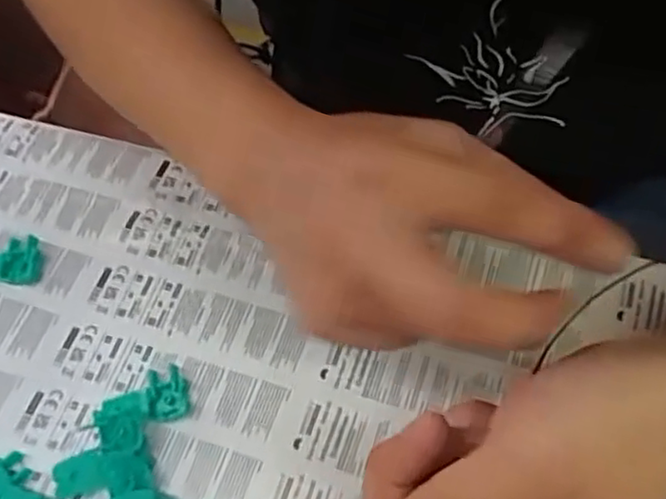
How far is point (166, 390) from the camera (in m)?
0.316
